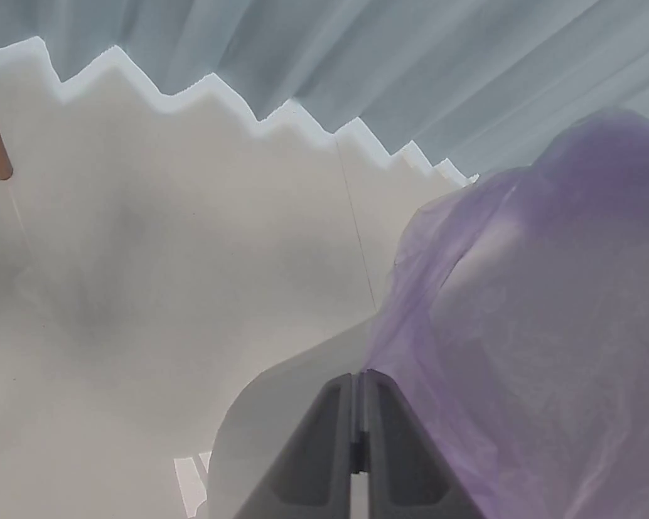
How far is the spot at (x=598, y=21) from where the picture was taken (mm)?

487 mm

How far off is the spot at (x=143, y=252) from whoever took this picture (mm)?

458 mm

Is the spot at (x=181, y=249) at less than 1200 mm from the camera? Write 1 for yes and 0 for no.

1

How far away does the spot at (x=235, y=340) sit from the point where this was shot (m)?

0.497 m

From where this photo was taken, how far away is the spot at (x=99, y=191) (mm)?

441 mm

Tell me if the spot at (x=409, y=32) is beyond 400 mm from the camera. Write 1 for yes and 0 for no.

1

